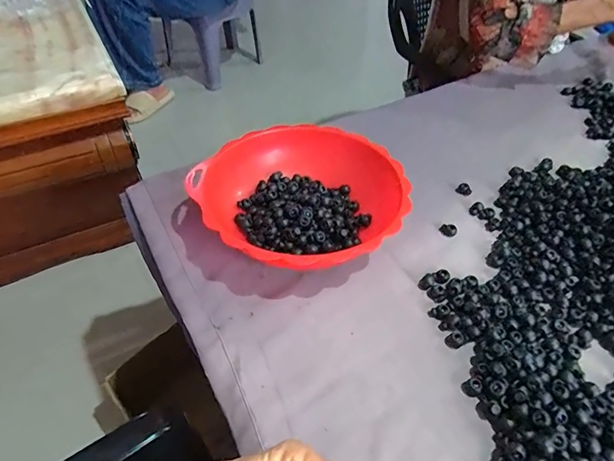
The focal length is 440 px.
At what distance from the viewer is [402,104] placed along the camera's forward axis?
0.811 meters

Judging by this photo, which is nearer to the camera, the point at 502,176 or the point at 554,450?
the point at 554,450

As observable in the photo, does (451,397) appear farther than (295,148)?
No

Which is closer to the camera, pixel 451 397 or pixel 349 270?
pixel 451 397

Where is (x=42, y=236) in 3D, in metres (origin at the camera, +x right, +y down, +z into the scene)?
(-0.690, 0.016, 1.146)

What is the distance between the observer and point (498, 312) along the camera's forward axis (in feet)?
1.534

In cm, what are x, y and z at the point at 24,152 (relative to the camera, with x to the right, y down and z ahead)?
(-62.4, -17.3, 97.1)

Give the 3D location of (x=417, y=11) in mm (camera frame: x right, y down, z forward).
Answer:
(273, -541, 1087)

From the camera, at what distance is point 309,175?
619 mm

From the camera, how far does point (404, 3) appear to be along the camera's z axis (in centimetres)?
106.8

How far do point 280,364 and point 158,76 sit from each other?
1721 millimetres

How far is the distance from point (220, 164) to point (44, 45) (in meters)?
0.851

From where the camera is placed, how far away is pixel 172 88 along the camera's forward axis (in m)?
1.914

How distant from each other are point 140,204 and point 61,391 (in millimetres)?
848

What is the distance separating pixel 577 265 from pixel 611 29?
3.100 feet

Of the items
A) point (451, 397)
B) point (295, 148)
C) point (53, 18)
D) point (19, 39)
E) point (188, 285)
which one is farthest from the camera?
point (53, 18)

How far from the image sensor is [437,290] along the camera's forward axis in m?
0.495

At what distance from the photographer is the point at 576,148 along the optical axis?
0.712m

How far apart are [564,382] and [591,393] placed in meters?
0.025

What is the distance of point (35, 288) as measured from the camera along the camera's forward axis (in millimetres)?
1159

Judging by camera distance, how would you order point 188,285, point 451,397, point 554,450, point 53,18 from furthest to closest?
1. point 53,18
2. point 188,285
3. point 451,397
4. point 554,450

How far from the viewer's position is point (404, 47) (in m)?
1.137

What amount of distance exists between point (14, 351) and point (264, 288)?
3.250 ft
